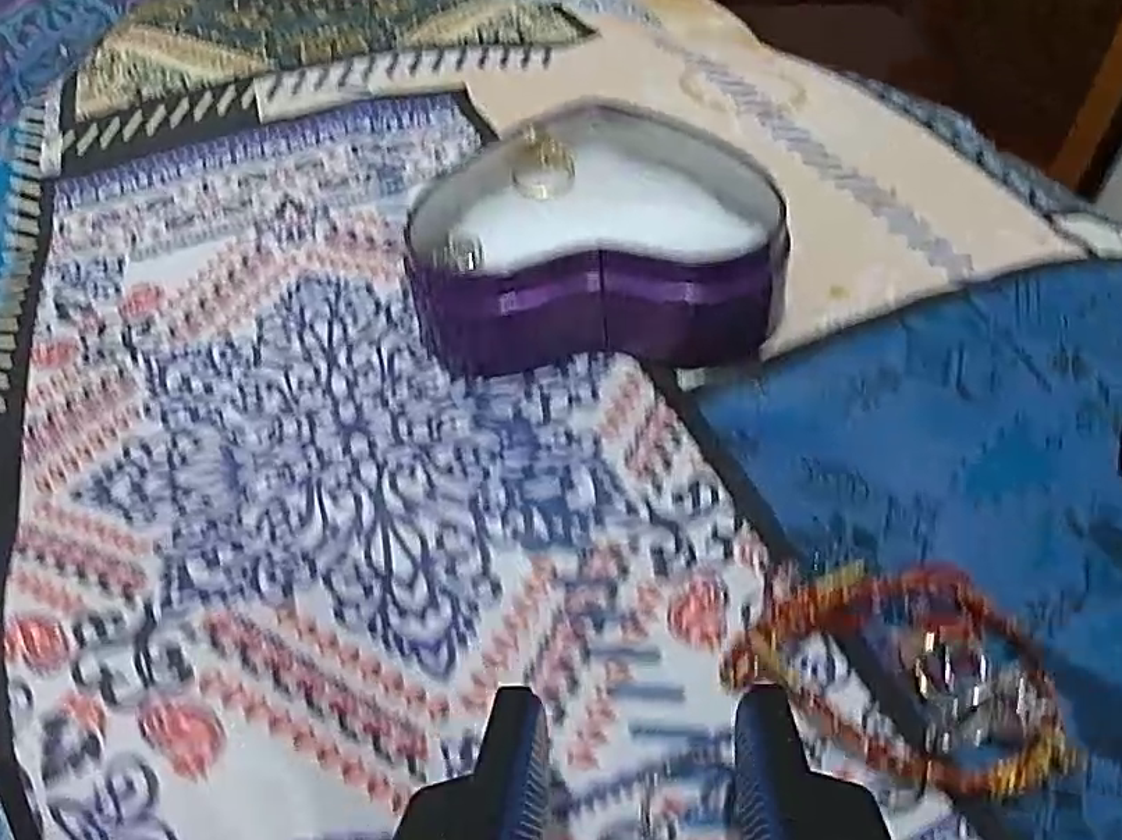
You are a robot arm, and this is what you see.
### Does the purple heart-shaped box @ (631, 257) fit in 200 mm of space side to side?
yes

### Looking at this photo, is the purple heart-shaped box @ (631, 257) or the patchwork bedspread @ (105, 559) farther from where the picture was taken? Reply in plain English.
That would be the purple heart-shaped box.

